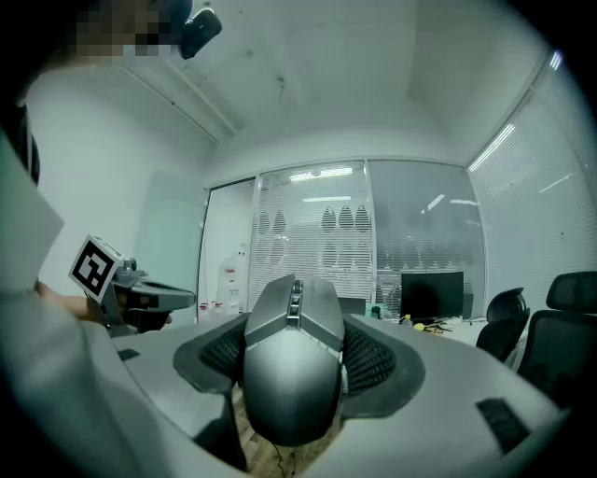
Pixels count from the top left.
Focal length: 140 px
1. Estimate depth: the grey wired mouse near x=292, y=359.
I'd estimate 69 millimetres.
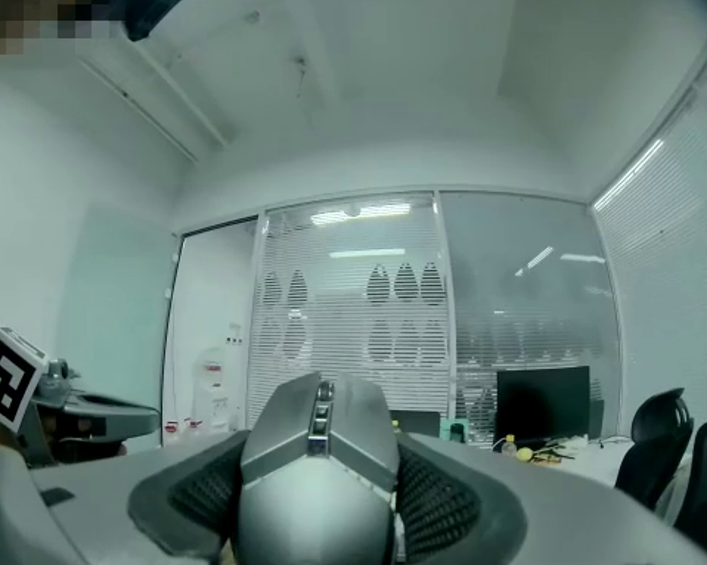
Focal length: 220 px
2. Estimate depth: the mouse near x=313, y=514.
I'd estimate 52 millimetres.
